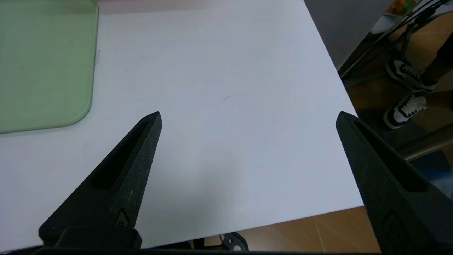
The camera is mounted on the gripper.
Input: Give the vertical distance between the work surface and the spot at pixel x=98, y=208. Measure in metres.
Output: ~0.23 metres
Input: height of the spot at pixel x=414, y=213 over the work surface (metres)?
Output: ~0.24 metres
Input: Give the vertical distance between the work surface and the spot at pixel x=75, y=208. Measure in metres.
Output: ~0.23 metres
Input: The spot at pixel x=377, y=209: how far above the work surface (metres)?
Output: ~0.22 metres
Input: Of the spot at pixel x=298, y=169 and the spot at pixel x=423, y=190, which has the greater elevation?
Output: the spot at pixel x=423, y=190
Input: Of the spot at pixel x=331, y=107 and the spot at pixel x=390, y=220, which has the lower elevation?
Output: the spot at pixel x=331, y=107
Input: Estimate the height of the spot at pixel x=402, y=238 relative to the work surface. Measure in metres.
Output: ~0.23 metres
